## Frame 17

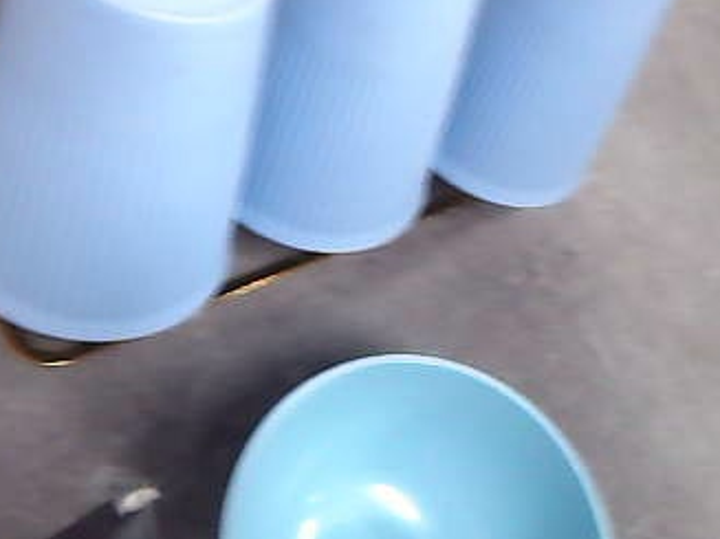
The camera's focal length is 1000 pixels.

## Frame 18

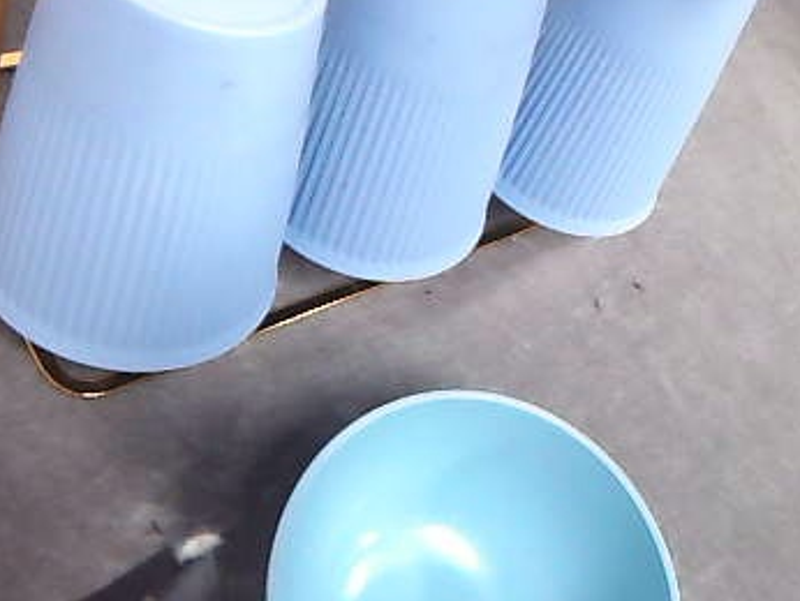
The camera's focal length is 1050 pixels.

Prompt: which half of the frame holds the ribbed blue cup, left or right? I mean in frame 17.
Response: Left

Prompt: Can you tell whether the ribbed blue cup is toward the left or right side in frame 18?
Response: Left

